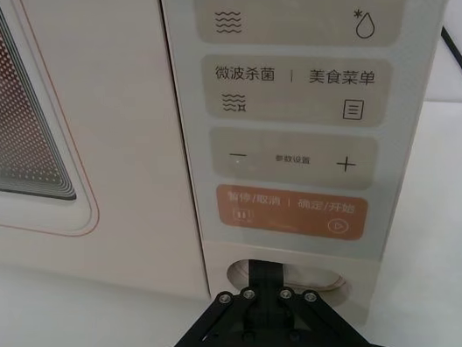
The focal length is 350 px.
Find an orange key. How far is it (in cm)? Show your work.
Location: (286, 212)
Edges: (217, 204), (365, 219)
Size in pixels = sqrt((365 - 217)^2 + (219 - 204)^2) = 149 px
Actual size ≈ 6.0 cm
Distance = focal length * actual size / size in pixels = 350 * 6.0 / 149 = 14.1 cm
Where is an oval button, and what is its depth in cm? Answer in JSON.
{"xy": [327, 277], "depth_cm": 15.8}
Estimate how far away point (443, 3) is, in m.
0.088
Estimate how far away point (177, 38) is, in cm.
10.9
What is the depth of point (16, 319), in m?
0.198
